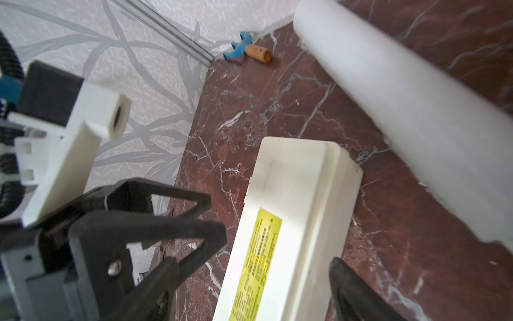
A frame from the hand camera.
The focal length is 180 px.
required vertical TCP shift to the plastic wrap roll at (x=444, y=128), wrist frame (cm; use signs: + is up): 5
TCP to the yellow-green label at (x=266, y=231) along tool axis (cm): 6
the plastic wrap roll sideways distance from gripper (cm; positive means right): 13
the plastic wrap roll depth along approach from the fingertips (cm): 6
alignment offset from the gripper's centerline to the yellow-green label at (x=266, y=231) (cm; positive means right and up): (1, -4)
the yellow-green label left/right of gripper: right
